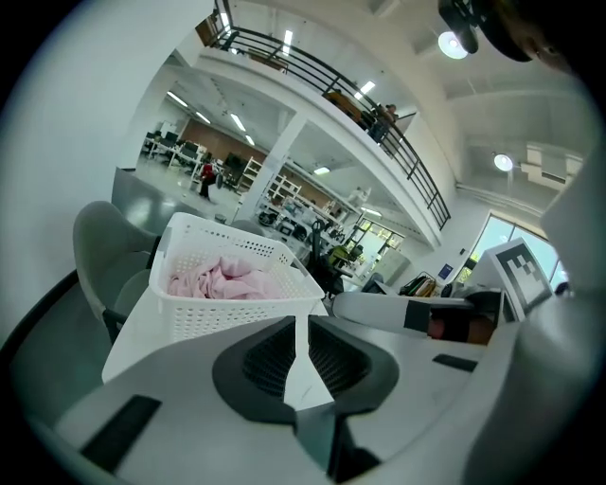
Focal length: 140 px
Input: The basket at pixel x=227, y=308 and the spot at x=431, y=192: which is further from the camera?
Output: It would be the spot at x=431, y=192.
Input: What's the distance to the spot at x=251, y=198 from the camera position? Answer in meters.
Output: Depth: 2.42 meters.
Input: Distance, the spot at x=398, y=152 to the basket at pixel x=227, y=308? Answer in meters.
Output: About 4.12 meters.
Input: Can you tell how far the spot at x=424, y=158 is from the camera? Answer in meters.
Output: About 2.92 meters from the camera.
